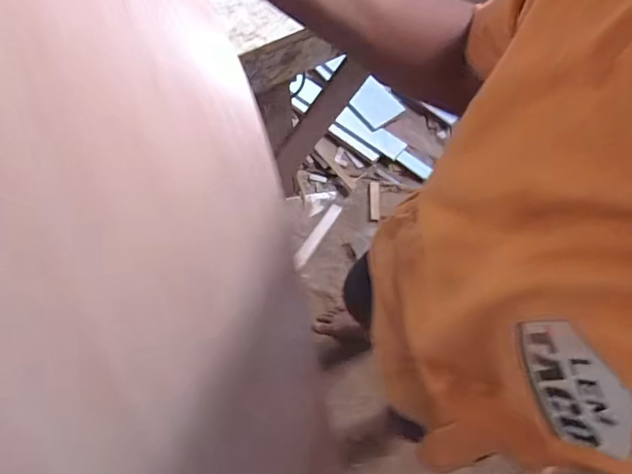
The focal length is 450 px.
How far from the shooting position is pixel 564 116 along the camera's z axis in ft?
0.776

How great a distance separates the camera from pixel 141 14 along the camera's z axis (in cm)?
34.0

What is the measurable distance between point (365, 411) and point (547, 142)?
120.0cm

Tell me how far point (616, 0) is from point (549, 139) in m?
0.068

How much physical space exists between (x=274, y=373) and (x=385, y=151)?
87.2 centimetres

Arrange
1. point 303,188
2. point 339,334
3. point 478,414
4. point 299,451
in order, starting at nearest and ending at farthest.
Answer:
point 478,414 → point 299,451 → point 339,334 → point 303,188

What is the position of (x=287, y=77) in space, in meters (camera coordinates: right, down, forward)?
(-0.066, -0.370, 1.046)

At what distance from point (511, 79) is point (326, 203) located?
4.379 feet

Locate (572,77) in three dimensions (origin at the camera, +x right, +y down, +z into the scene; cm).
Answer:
(13.1, -8.1, 23.1)

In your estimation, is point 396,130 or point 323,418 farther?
point 396,130

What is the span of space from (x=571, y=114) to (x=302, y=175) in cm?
140.6

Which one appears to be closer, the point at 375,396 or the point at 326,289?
the point at 375,396

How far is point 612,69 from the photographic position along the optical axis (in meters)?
0.213

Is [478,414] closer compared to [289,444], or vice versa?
[478,414]

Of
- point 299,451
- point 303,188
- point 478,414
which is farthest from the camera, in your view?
point 303,188

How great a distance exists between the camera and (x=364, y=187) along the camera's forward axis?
63.88 inches

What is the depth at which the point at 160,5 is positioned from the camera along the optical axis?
0.348 metres

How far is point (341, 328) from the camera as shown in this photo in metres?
1.412

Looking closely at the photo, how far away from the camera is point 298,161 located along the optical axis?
4.795 feet

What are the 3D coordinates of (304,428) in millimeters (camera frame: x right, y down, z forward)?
(-32, 538, 1272)

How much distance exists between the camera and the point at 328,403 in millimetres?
1309

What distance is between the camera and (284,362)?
4.404ft

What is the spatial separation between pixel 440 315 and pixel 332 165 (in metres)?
1.292
